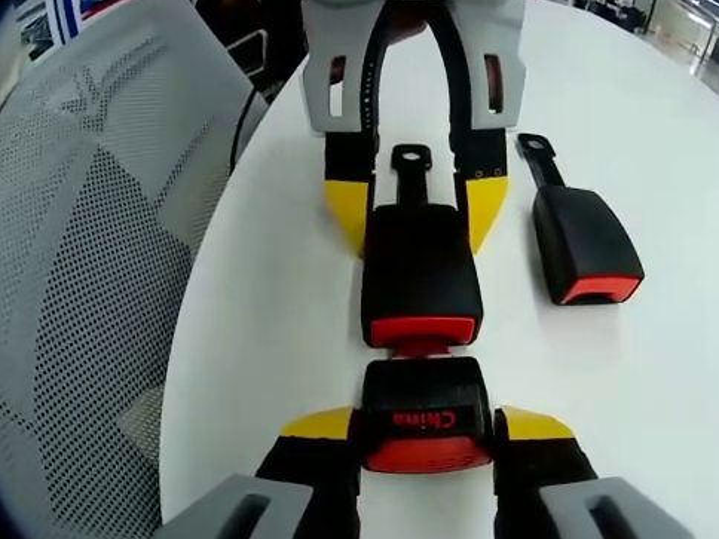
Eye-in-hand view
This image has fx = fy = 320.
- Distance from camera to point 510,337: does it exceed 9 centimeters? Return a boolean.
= True
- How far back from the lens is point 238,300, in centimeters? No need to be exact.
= 18
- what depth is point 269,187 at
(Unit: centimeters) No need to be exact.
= 23
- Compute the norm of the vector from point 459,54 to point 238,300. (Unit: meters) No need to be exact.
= 0.17
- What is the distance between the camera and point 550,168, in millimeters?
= 190
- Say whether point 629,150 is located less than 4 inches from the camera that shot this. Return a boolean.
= False
